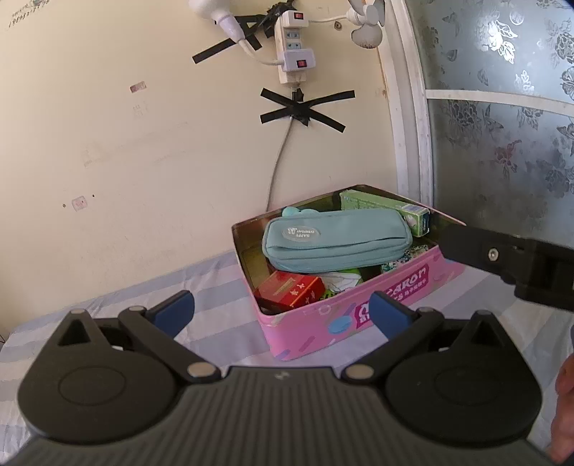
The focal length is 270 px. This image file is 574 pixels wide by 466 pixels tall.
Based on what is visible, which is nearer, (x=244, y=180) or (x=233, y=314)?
(x=233, y=314)

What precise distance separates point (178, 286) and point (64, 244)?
298 millimetres

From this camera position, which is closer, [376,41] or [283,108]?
[376,41]

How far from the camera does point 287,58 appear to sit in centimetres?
41.0

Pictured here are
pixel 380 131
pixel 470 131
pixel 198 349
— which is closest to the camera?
pixel 198 349

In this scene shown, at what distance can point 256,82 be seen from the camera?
18.56 inches

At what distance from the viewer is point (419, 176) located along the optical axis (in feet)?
2.03

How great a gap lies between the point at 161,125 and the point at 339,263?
1.327ft

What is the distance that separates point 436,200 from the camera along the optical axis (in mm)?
609

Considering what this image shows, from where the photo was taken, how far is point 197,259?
0.56 meters

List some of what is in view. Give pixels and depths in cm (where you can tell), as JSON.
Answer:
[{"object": "pink biscuit tin", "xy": [316, 323], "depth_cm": 26.3}, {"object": "taped power strip", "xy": [292, 47], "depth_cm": 42.9}, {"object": "red box", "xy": [291, 290], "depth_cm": 32.0}, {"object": "green carton", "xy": [391, 210], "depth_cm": 39.7}, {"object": "hanging cable", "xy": [277, 161]}, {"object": "patterned glass door", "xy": [502, 108]}]

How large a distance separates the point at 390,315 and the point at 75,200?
22.96 inches

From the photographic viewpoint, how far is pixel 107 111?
1.295 feet

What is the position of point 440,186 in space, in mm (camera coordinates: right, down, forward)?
(401, -114, 580)

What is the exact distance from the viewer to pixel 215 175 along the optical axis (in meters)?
0.51

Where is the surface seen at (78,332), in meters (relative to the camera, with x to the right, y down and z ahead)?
(-0.072, 0.036, 0.069)

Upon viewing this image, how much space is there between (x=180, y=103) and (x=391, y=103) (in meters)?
0.48

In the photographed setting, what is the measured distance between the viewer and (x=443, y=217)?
0.35 m
